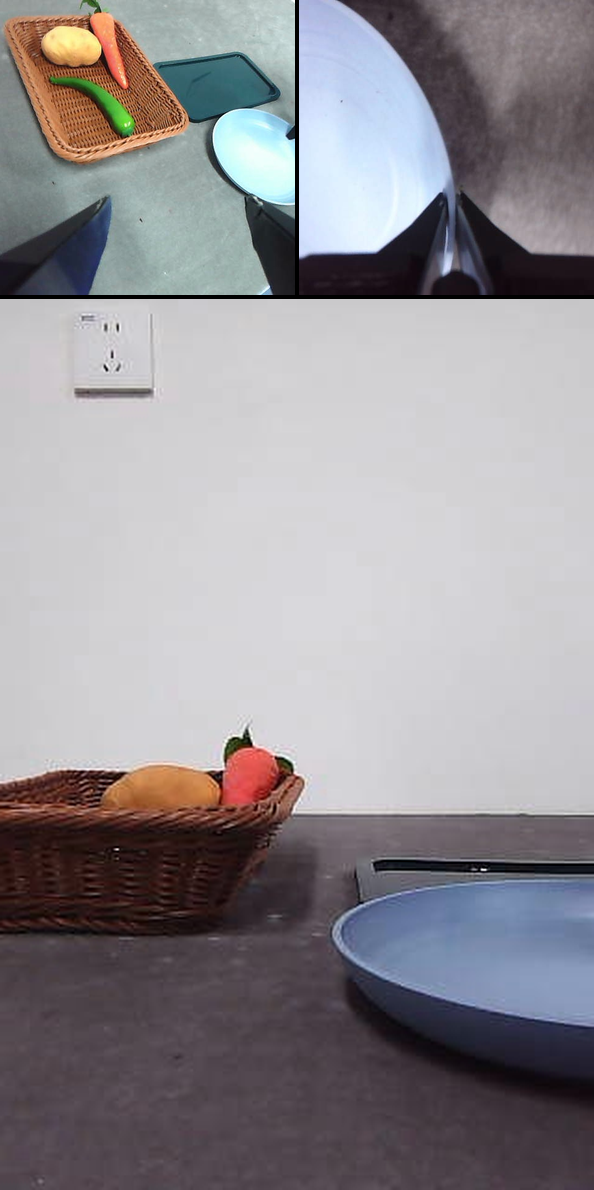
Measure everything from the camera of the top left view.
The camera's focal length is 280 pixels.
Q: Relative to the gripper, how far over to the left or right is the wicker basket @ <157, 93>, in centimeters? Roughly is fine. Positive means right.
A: -4
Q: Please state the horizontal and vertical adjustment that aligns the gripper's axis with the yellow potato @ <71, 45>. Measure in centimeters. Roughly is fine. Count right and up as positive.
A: -17, 7
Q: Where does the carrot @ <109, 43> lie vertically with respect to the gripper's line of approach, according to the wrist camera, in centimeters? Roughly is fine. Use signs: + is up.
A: 7
